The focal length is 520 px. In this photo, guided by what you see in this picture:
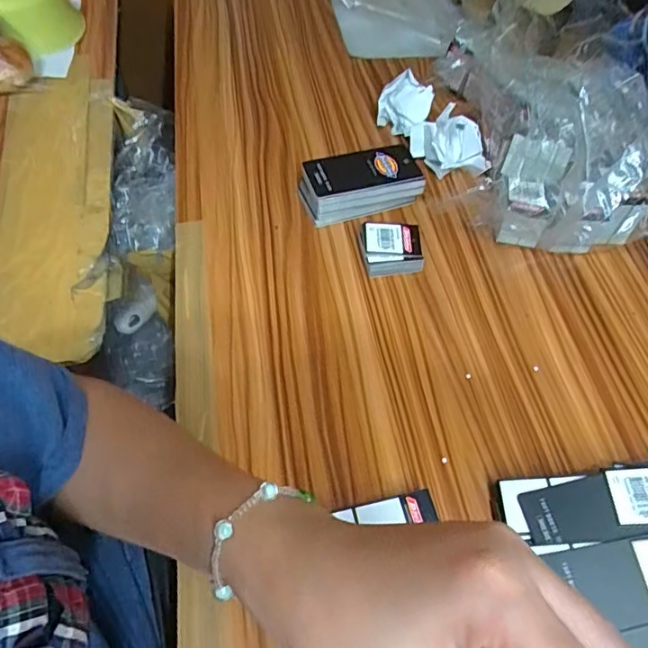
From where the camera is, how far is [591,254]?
1.657 feet

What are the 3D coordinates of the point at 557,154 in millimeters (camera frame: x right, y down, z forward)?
(216, -157, 479)

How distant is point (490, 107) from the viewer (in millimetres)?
531

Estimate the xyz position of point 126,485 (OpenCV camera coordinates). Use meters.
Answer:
(-0.092, 0.075, 0.242)

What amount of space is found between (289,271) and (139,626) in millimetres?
304

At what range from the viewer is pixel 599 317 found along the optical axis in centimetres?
47.4

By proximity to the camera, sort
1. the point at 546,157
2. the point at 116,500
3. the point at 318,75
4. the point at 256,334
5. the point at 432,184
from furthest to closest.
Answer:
the point at 318,75 > the point at 432,184 > the point at 546,157 > the point at 256,334 > the point at 116,500

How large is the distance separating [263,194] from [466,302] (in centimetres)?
22.8

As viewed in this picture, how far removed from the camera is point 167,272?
0.540m

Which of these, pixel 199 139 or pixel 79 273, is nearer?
pixel 79 273

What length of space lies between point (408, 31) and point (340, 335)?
1.701ft

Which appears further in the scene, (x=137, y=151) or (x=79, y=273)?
(x=137, y=151)

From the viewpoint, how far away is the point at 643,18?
46.4 centimetres

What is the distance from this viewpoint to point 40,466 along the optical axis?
25.7cm

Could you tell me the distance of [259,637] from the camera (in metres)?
0.314

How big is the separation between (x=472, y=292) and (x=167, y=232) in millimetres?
322

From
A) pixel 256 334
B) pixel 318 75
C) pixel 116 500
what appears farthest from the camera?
pixel 318 75

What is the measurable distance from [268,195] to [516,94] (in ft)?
0.861

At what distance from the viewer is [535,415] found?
1.357 ft

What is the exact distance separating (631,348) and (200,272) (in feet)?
1.276

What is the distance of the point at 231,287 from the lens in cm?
45.5

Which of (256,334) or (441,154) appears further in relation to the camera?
(441,154)

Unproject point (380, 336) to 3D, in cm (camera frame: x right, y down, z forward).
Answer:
(4.9, 1.0, 44.8)
